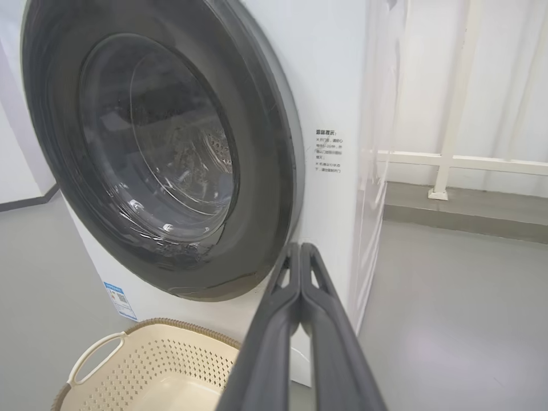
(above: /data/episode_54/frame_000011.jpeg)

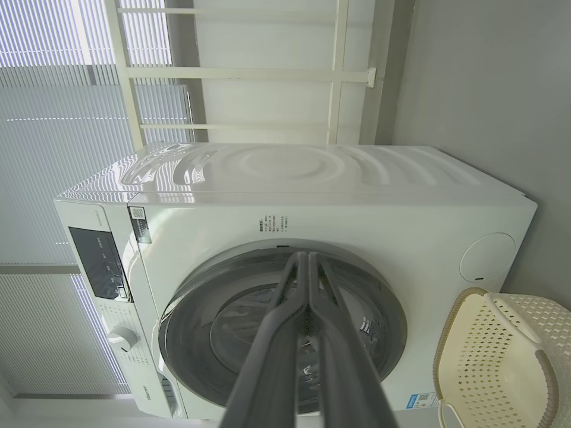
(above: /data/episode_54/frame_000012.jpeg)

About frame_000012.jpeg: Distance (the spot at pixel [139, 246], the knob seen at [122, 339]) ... 9 inches
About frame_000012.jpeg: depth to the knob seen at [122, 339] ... 22 inches
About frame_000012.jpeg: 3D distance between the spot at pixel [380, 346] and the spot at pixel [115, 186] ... 22 inches
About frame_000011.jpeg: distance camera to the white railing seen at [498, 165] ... 33 inches
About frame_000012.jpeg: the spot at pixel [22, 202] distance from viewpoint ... 55 inches
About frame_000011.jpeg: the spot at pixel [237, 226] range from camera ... 14 inches
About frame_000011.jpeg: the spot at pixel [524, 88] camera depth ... 31 inches
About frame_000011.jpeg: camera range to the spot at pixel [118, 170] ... 19 inches
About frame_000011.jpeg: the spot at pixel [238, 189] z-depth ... 13 inches
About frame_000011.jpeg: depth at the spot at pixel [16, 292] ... 33 inches
